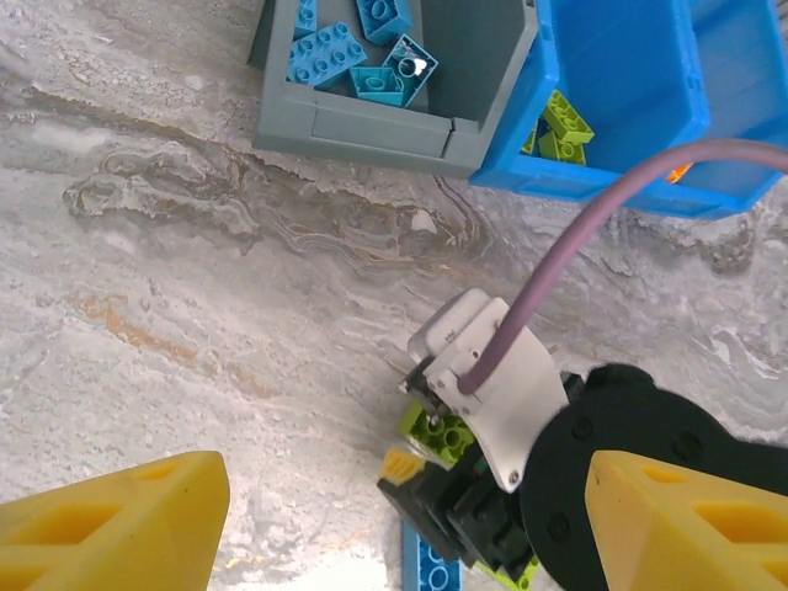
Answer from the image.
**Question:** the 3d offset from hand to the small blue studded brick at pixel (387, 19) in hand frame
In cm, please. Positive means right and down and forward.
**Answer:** -1.5, -10.4, 33.9

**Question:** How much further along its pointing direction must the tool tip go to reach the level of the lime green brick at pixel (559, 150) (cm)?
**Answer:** 35.7

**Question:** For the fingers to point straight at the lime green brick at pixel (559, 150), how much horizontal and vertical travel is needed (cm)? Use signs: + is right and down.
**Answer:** 13.1, -0.7

